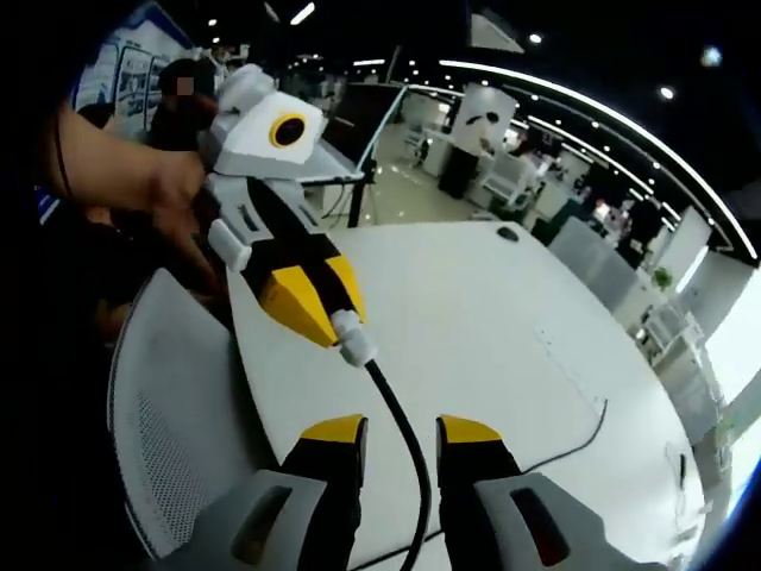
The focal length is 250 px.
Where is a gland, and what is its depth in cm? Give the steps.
Pixel: (357, 343)
Endpoints: (336, 312), (365, 363)
Size in pixels = √((365 − 336)² + (363 − 312)²) = 59 px
Real size ≈ 3.2 cm
Distance = focal length × real size / size in pixels = 250 × 3.2 / 59 = 13.6 cm
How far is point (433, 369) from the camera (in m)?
0.40
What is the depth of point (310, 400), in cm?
30.6
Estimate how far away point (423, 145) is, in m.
3.99
